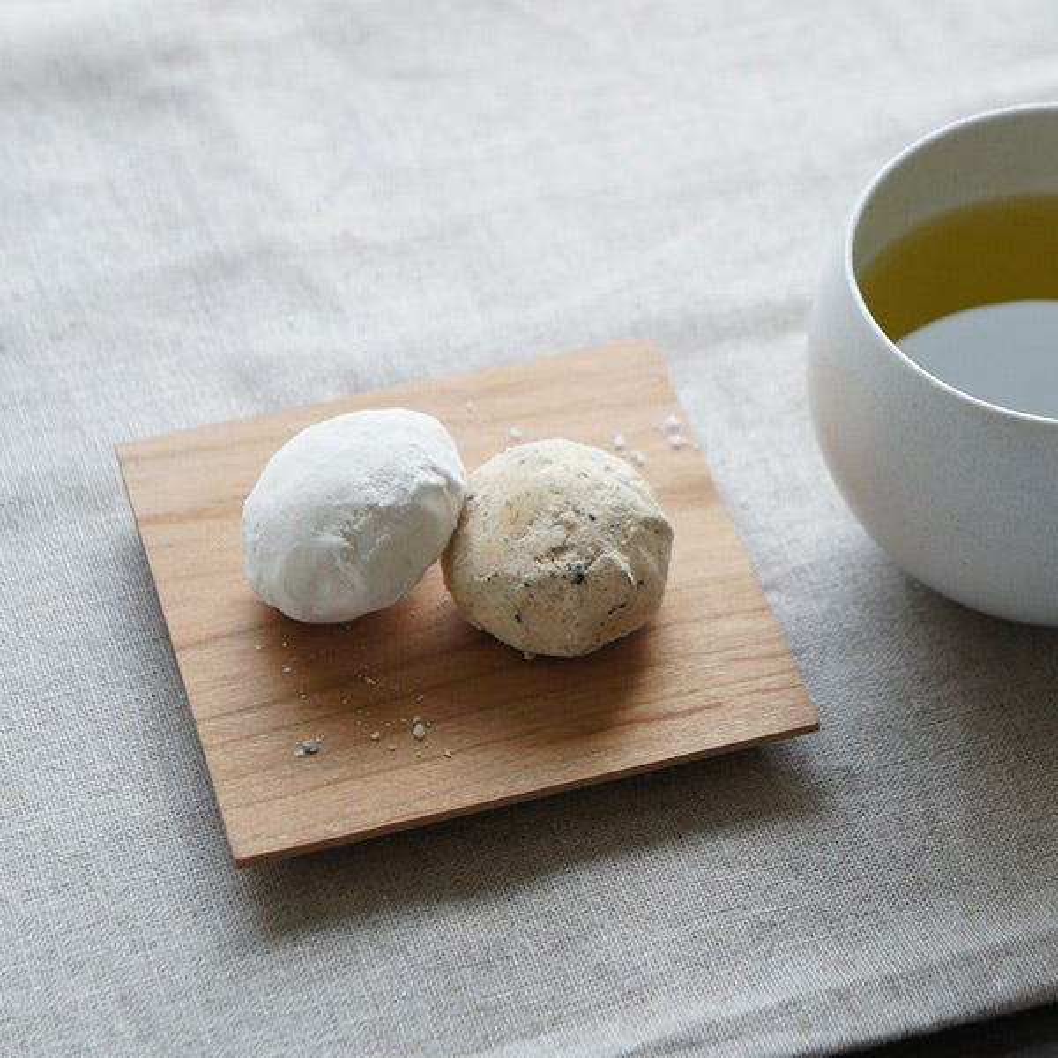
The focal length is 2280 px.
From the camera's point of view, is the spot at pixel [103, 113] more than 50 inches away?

No

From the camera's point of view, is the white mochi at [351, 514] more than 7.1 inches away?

Yes

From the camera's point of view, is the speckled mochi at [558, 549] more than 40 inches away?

No

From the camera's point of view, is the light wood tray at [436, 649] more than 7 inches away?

Yes

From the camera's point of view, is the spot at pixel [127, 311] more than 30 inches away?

No

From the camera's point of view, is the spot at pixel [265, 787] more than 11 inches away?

Yes

